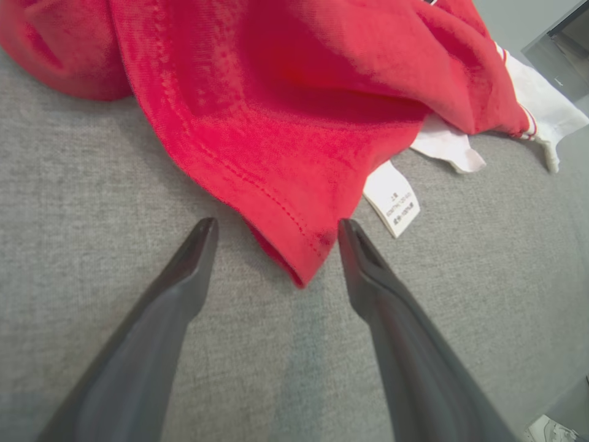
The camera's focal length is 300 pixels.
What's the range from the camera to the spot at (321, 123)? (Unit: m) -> 0.13
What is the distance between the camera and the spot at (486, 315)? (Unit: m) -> 0.16
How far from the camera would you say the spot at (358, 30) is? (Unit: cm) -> 10
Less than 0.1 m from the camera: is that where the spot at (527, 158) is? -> no
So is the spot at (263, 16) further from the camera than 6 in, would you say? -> no
